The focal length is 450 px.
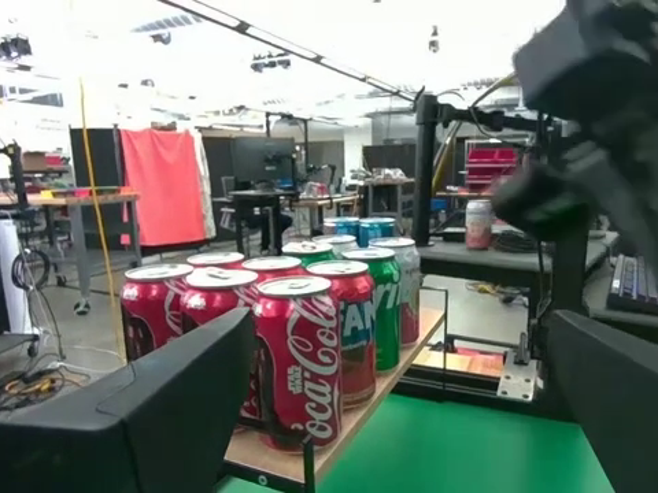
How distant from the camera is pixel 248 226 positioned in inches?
167.21

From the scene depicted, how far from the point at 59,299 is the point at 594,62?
4.805 m

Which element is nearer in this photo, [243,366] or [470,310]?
[243,366]

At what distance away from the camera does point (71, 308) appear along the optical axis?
392.1cm

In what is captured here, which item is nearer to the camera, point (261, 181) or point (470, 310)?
point (470, 310)

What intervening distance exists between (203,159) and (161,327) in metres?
5.458

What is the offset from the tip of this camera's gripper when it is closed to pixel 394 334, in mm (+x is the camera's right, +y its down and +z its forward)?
(47, 69, 333)

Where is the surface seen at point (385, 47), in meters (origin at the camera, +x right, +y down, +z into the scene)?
(0.633, -2.201, 4.866)

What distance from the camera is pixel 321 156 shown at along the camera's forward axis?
550.2 centimetres

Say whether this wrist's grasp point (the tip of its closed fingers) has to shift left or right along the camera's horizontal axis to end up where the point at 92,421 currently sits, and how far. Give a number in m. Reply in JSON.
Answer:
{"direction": "left", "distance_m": 0.049}

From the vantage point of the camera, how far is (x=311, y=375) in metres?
0.306

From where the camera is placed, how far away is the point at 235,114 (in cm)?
558.4

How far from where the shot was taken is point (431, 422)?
0.616 metres

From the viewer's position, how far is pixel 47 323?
3.468 m

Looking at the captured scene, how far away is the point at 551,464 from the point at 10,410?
2731 mm

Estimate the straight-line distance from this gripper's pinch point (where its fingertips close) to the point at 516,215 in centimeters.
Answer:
20.6

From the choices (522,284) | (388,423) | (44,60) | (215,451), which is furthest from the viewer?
(44,60)

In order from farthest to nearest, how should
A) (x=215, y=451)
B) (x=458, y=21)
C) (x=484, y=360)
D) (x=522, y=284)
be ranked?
(x=458, y=21) → (x=522, y=284) → (x=484, y=360) → (x=215, y=451)

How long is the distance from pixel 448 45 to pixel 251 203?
8.971 feet

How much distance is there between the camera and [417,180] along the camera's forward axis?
3.786ft

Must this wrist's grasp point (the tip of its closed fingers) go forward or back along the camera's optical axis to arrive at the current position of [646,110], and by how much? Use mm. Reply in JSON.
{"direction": "forward", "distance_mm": 104}

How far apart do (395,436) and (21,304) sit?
3353mm

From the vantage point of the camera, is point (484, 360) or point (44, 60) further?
point (44, 60)

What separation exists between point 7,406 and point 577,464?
2.817m

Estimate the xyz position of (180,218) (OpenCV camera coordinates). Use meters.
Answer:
(-1.739, -0.330, 5.370)

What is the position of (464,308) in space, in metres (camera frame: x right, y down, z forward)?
(1.040, 0.479, 3.339)

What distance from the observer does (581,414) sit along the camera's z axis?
0.292ft
